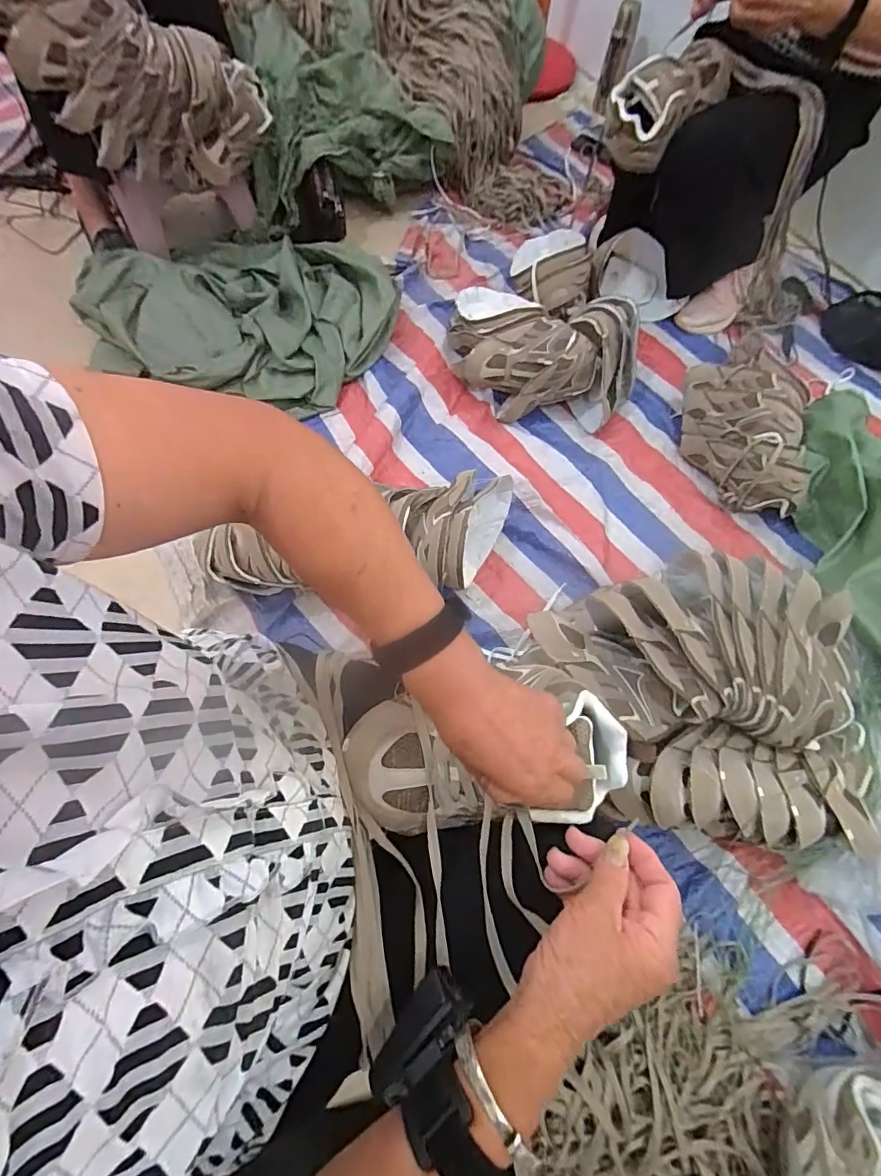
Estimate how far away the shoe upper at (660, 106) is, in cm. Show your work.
Edge pixels: (725, 47), (612, 164)
Real size ≈ 30.2 cm
Size in pixels = √((725 - 612)² + (164 - 47)²) = 163 px
Focal length ≈ 490 px
Distance from the camera = focal length × real size / size in pixels = 490 × 30.2 / 163 = 90.8 cm
